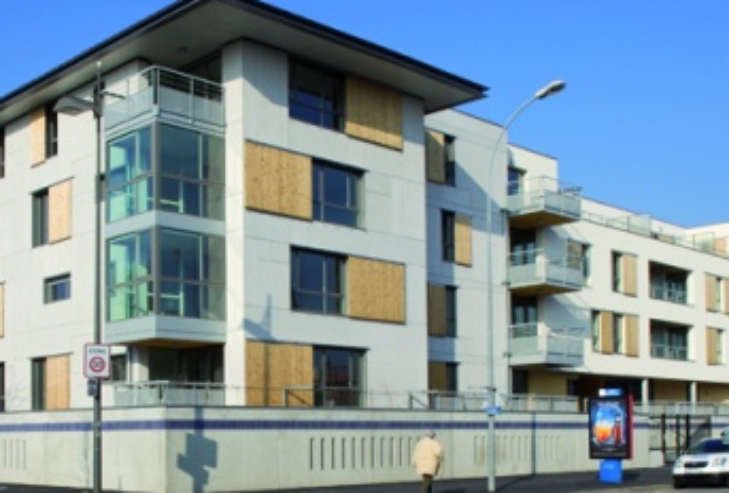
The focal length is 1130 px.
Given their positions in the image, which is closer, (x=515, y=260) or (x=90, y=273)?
(x=90, y=273)

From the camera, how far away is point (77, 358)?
1400 inches

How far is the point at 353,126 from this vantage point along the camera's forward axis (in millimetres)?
36298

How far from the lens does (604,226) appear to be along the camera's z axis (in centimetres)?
5328

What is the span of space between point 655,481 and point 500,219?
531 inches

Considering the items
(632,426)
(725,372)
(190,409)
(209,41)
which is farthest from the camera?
(725,372)

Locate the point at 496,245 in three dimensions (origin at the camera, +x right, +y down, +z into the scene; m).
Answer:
(5.14, -0.05, 45.29)

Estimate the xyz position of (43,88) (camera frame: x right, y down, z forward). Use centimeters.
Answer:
(-1057, -522, 3654)

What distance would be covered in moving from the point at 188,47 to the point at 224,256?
21.2ft

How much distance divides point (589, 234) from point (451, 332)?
13.2 meters

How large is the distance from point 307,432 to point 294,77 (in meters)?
11.0

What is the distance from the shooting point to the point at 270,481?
98.3 ft

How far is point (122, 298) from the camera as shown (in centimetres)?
3245

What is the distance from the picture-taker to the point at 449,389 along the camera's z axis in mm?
41614

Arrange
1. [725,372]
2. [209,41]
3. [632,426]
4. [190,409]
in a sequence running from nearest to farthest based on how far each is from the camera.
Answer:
[190,409], [209,41], [632,426], [725,372]

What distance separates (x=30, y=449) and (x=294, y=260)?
9725mm

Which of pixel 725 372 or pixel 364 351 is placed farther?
pixel 725 372

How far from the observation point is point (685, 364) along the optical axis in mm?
59253

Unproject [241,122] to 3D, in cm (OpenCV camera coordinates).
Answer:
(-358, -361, 3263)

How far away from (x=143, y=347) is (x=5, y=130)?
39.8 ft

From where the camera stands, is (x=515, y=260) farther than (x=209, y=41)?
Yes

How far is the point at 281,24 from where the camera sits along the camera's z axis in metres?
31.9

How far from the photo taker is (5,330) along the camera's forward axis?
39.2 metres
